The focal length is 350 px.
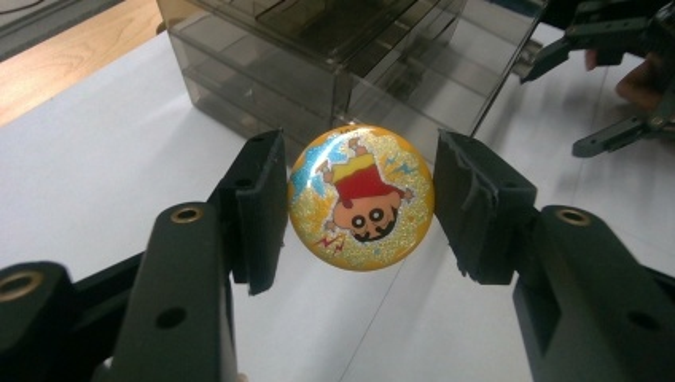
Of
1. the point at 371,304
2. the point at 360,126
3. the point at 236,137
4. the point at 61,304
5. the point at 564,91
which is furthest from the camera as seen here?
the point at 564,91

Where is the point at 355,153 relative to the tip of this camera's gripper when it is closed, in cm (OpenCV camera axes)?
(0.0, -0.6, -1.2)

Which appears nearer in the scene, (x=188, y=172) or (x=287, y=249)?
(x=287, y=249)

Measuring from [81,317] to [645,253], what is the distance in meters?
0.334

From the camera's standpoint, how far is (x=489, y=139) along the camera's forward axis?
30.0cm

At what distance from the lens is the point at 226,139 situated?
0.900 ft

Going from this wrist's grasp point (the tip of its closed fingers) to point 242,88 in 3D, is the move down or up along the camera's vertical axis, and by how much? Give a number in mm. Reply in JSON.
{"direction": "up", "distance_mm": 63}

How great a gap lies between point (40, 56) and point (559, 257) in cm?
44.6

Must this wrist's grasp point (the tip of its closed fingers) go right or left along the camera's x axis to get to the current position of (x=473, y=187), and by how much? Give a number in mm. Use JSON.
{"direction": "right", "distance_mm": 27}

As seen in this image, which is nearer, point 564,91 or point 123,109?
point 123,109

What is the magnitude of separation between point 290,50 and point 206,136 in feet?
0.425

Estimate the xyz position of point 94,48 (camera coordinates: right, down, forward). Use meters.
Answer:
(-0.246, -0.145, 0.347)

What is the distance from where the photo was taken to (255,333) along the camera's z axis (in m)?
0.198

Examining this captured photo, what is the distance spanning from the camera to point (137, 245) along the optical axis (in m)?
0.219

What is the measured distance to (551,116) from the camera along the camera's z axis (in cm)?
32.4

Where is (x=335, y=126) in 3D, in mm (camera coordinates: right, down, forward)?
(-2, -38, 201)

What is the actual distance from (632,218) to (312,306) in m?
0.259

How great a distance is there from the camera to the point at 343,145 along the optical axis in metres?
0.096

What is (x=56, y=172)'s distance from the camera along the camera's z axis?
0.243m

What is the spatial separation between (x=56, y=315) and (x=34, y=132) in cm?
28.5

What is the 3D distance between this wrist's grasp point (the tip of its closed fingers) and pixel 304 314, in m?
0.128

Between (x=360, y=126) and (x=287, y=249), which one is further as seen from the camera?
(x=287, y=249)

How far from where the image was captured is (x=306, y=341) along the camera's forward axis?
19.8 cm

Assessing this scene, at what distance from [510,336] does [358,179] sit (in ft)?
0.587

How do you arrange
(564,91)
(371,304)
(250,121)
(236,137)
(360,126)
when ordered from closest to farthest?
(360,126) < (371,304) < (250,121) < (236,137) < (564,91)

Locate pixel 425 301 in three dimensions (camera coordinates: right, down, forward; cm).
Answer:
(5.5, 6.9, 21.7)

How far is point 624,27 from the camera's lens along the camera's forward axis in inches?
10.12
